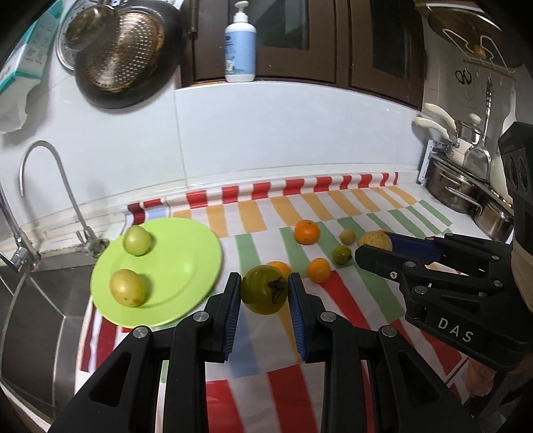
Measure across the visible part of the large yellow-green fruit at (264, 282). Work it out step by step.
Actual size ≈ 2.9 cm
Edges: (261, 314), (267, 264)
Apparent size = √((267 − 261)² + (314 − 264)²) = 50 px
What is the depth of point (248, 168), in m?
0.422
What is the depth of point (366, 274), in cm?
27.2
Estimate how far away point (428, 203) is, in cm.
42.1
